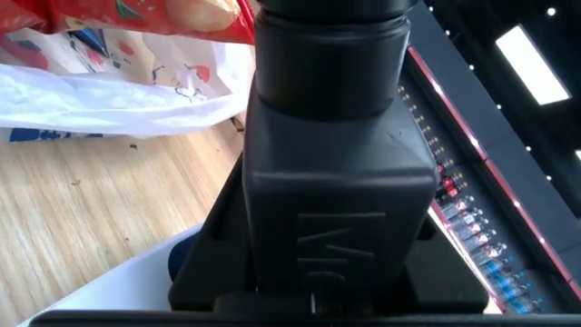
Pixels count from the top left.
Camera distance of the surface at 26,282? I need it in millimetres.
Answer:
The camera is 115 millimetres from the surface at 26,282.
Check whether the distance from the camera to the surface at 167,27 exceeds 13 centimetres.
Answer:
Yes.
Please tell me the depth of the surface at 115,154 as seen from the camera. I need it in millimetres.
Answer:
Its depth is about 193 millimetres.
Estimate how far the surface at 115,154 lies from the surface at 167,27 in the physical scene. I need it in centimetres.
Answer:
Looks like 9 centimetres.
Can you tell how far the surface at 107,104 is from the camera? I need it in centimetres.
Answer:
14 centimetres, roughly.
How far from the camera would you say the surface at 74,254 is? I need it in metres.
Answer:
I'd say 0.14 metres.
